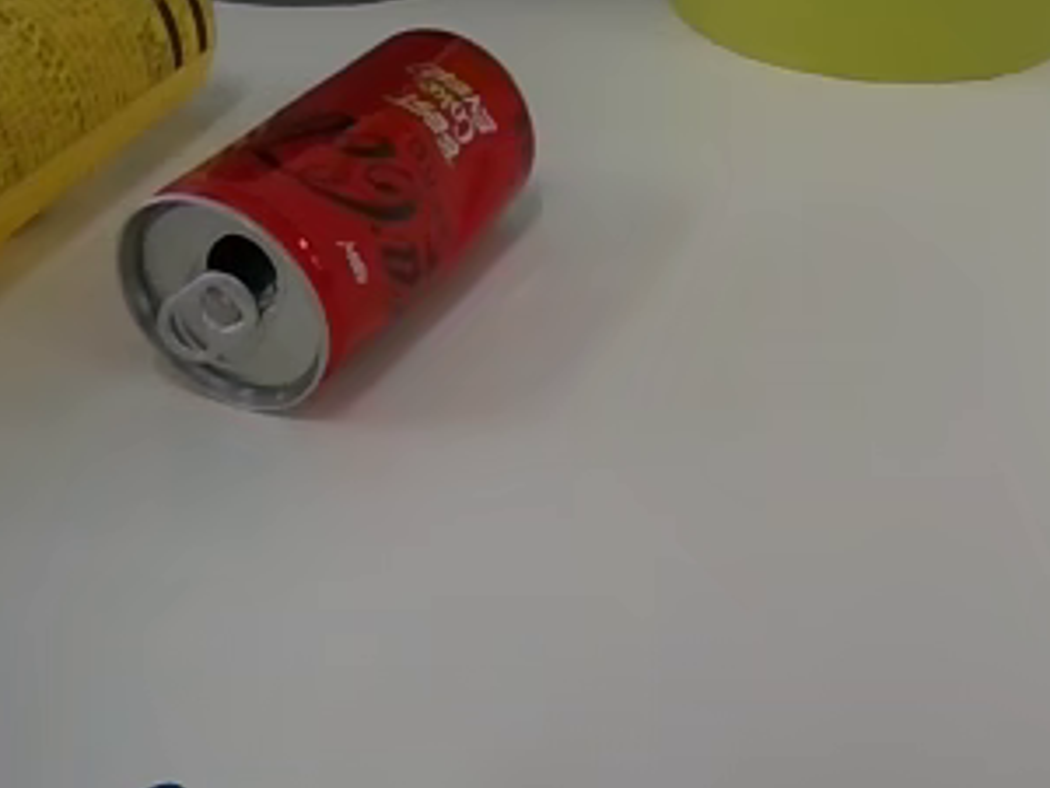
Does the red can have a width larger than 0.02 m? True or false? True
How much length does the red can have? Approx. 0.11 m
